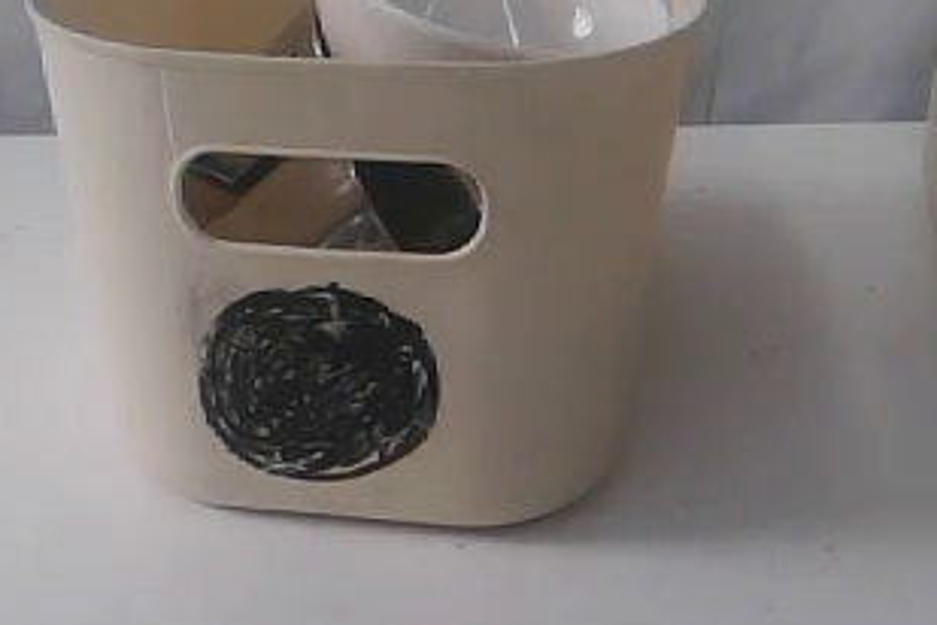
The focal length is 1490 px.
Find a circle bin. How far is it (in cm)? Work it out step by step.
Location: (459, 377)
Endpoints: (68, 185), (662, 185)
Size in the image = 662 - 68 = 594 px
Physical size ≈ 15.5 cm
Depth = focal length * physical size / size in the image = 1490 * 15.5 / 594 = 38.9 cm
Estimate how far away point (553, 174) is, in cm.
36.0
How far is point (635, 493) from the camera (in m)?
0.455
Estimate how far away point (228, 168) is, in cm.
39.0
